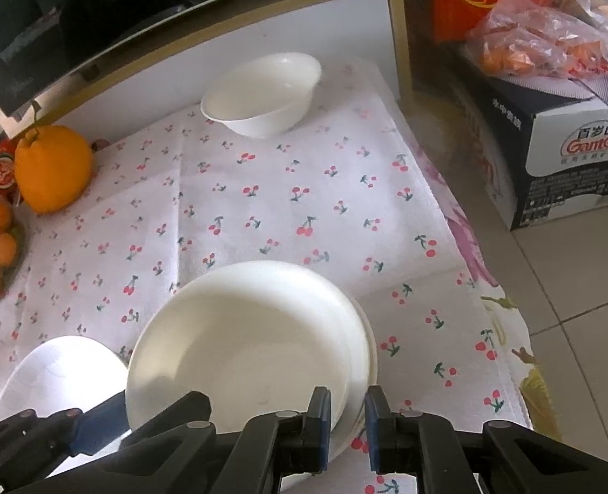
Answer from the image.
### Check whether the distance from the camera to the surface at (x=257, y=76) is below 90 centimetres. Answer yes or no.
yes

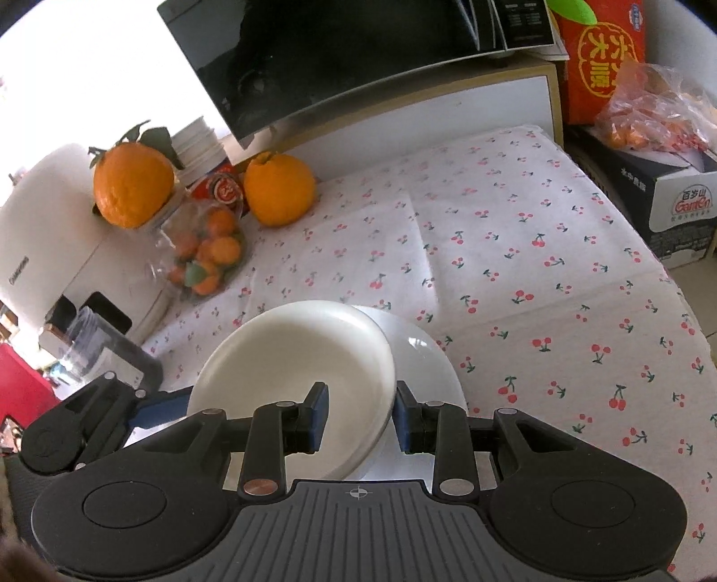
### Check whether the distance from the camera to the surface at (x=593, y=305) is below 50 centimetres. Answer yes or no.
yes

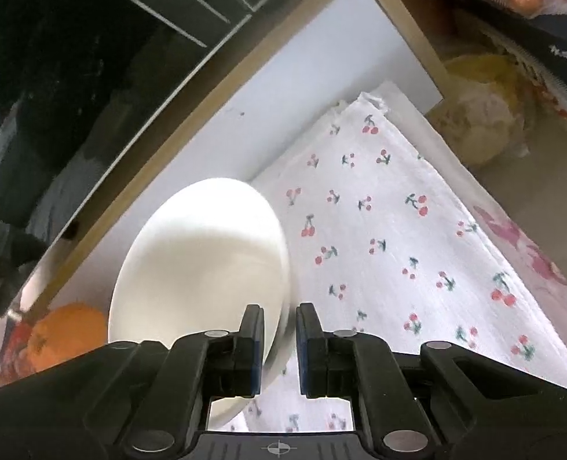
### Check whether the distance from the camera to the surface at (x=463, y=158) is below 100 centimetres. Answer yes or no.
yes

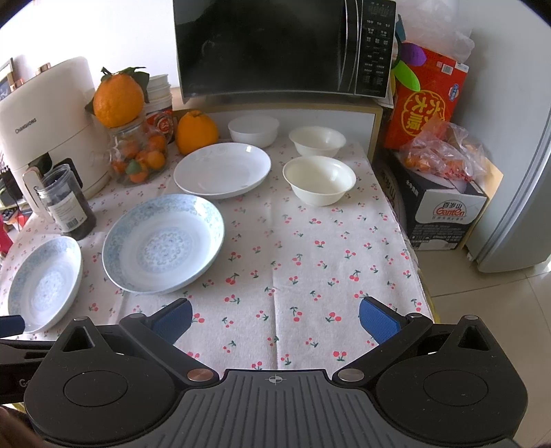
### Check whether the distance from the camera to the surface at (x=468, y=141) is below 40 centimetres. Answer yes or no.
no

